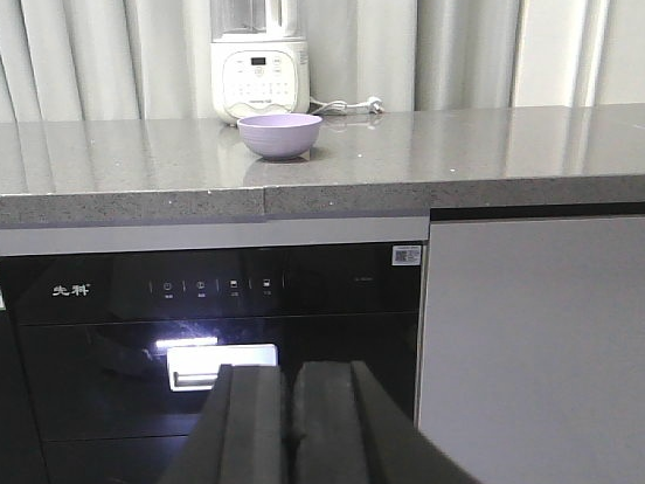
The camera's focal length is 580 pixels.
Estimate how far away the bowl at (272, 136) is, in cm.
89.3
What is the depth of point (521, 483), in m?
0.979
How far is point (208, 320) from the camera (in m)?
0.853
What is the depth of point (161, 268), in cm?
82.2
